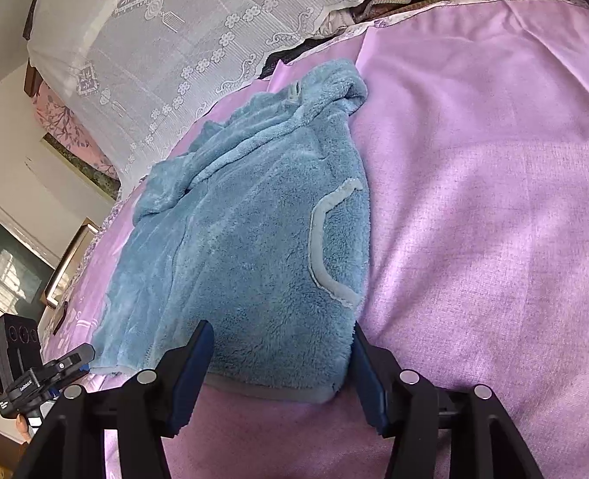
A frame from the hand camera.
What's the camera depth reading for the point at (x=402, y=105)?
(1) 18.9 cm
(2) 3.0 cm
(3) 5.5 cm
(4) 10.2 cm
1
Need the farther of the point at (x=438, y=263) and the point at (x=276, y=147) from the camera.
(1) the point at (x=438, y=263)
(2) the point at (x=276, y=147)
2
What's the range from the camera to the point at (x=362, y=371)?
(1) 15.6 cm
(2) 4.4 cm
(3) 8.3 cm
3
Looking at this photo, would you say the point at (x=482, y=340) is nearer to the camera than the point at (x=117, y=339)?
(1) No
(2) Yes
2
